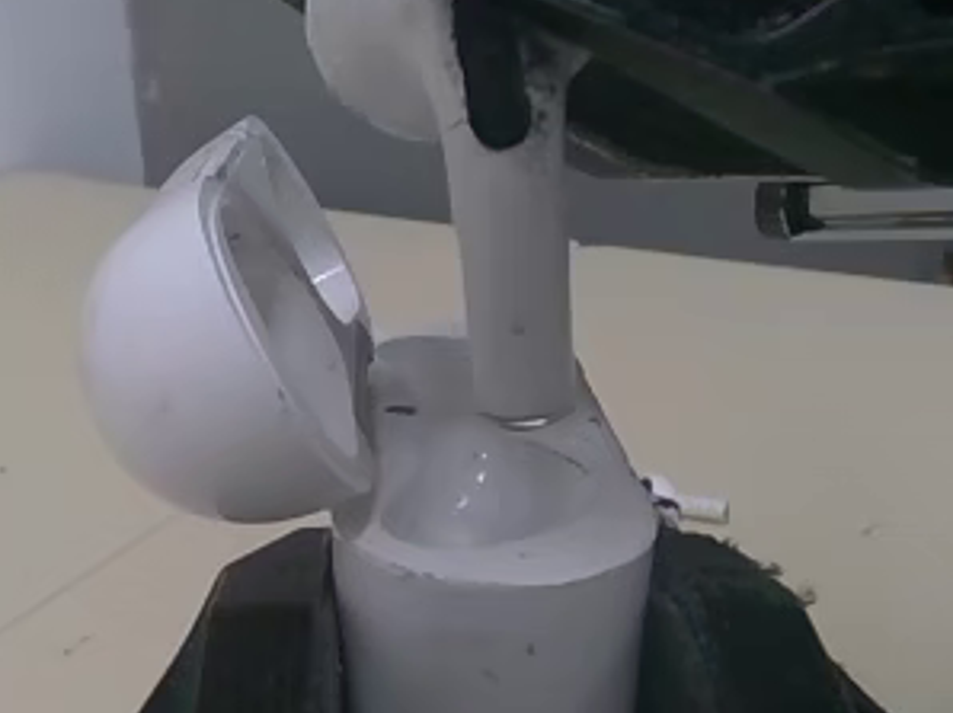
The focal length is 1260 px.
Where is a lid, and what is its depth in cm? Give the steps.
Position in the image: (225, 343)
Endpoints: (153, 202), (309, 514)
Size in pixels = √((309 - 153)² + (514 - 202)²) = 349 px
True size ≈ 2.1 cm
Distance from the camera = focal length × true size / size in pixels = 1260 × 2.1 / 349 = 7.6 cm
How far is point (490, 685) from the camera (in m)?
0.075
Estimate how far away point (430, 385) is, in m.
0.081
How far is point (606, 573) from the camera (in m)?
0.074
